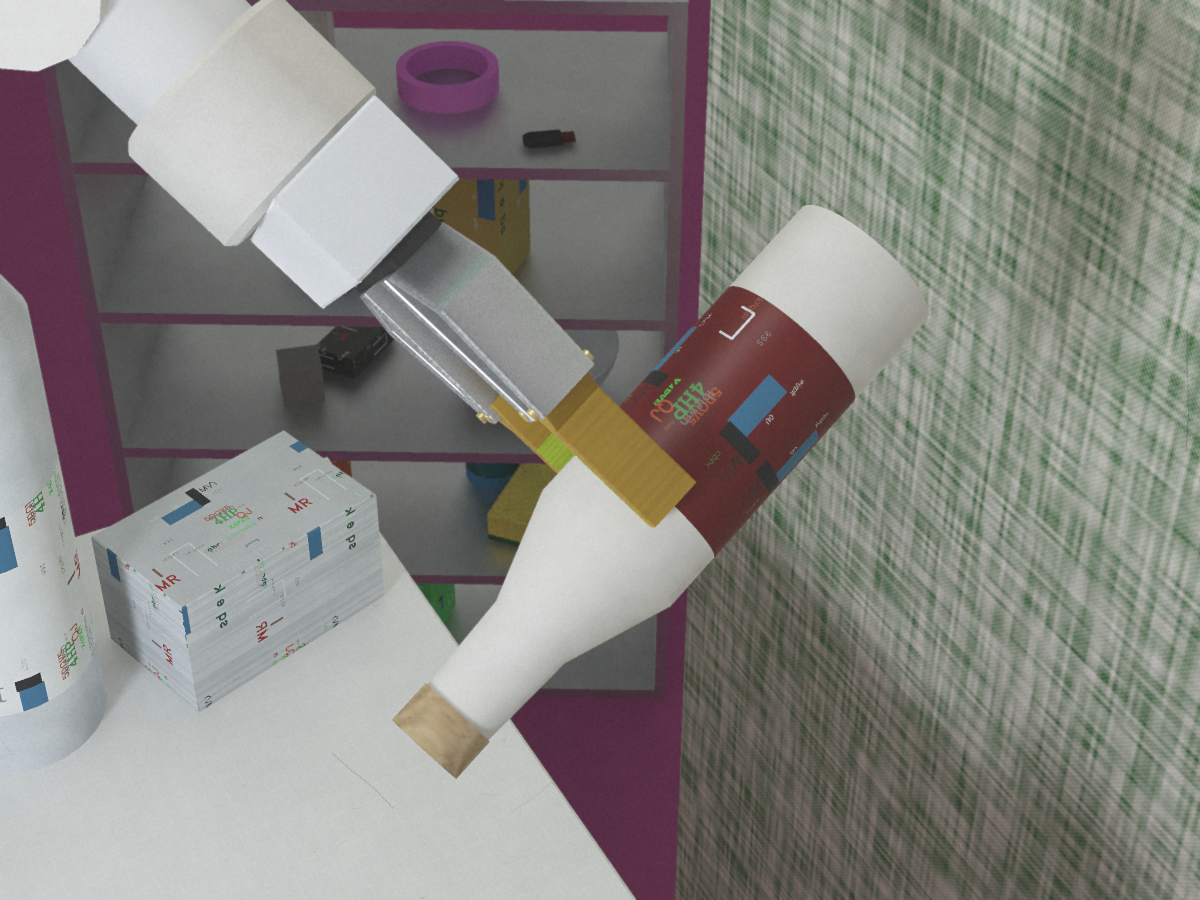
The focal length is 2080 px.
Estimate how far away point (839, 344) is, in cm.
71.3
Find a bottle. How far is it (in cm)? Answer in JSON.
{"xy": [718, 432], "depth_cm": 70.3}
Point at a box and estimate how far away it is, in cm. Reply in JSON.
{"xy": [240, 568], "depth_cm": 101.3}
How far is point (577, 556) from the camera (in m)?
0.70
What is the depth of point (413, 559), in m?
2.15
